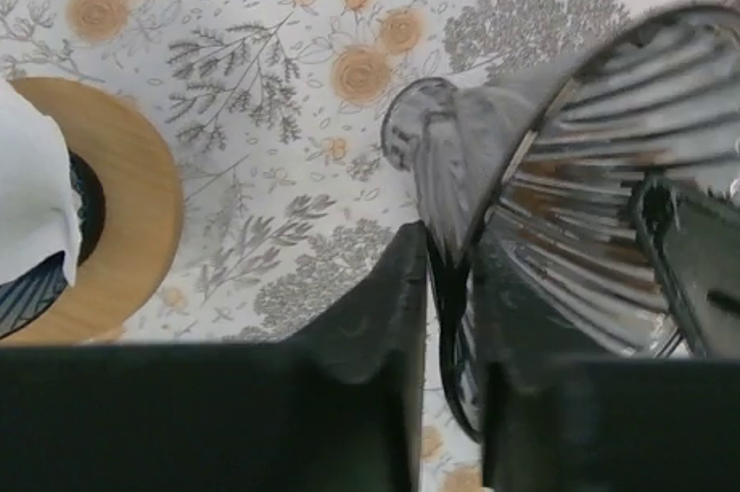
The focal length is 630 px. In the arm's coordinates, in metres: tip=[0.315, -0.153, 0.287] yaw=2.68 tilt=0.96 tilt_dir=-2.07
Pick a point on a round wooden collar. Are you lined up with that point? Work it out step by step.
Round wooden collar: at (115, 140)
Going straight down, the gripper lands at: (451, 239)
Error right in the image ≈ -0.141 m
Error up in the image ≈ 0.037 m
Image right, in the arm's axes = (cos(yaw), sin(yaw)) = (cos(2.68), sin(2.68)) = (-0.895, 0.445)
Image up, in the arm's axes = (-sin(yaw), cos(yaw)) = (-0.445, -0.895)
Move = error right × image right + error up × image up = -0.141 × (-0.895, 0.445) + 0.037 × (-0.445, -0.895) = (0.110, -0.096) m
New position = tip + move = (0.315, -0.153) + (0.110, -0.096) = (0.425, -0.249) m
Distance to move = √(0.110² + (-0.096)²) = 0.146 m
Lined up (within 0.02 m)? 0.146 ≥ 0.02, so no
